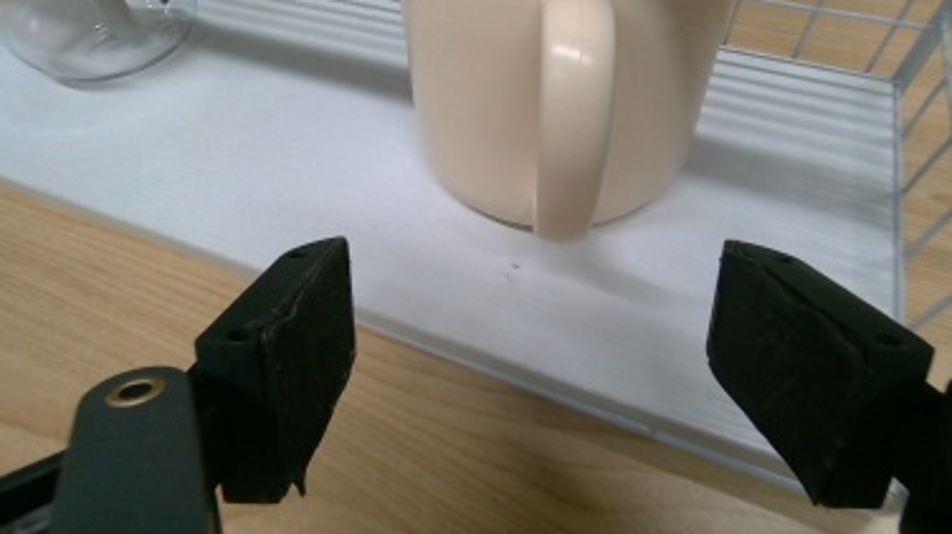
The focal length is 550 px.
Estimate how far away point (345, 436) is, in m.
0.146
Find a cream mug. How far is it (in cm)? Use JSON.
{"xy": [565, 41], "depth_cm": 9.4}
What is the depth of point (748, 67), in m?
0.205
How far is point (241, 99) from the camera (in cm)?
20.5
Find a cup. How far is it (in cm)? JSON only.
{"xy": [87, 13], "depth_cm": 19.1}
